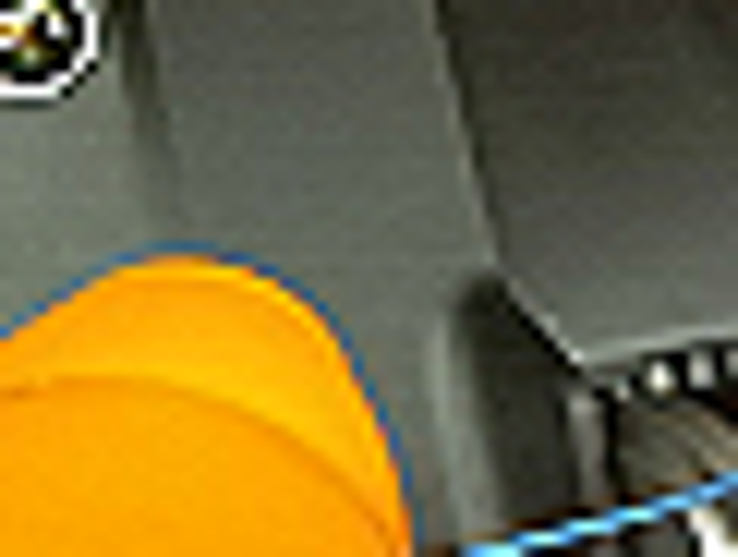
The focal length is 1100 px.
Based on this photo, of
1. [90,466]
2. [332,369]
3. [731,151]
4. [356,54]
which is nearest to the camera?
[90,466]

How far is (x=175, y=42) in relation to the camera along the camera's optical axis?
43.4cm

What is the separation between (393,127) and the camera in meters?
0.451

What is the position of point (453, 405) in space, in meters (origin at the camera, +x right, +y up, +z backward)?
(0.030, -0.048, -0.423)

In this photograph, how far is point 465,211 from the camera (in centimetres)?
45.0

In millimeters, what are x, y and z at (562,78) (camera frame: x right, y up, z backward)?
(86, 91, -518)

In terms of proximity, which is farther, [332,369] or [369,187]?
[369,187]

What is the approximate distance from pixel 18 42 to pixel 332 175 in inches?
5.27

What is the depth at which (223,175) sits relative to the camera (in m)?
0.428

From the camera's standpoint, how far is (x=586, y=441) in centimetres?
39.1

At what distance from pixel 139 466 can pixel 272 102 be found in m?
0.345

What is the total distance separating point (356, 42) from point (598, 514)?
0.207m

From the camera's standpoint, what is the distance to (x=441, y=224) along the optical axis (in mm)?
447

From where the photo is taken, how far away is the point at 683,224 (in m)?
0.511

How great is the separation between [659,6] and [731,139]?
0.072 m

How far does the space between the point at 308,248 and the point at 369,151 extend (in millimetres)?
48

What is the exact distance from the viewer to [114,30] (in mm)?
427

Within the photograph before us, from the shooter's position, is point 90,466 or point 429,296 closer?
point 90,466

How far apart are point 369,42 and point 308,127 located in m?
0.046

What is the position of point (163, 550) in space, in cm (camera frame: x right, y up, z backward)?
(-1.8, -2.4, -9.4)

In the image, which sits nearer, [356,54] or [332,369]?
[332,369]

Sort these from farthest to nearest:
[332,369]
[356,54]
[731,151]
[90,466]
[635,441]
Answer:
[731,151]
[356,54]
[635,441]
[332,369]
[90,466]

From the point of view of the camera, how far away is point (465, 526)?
1.352 ft
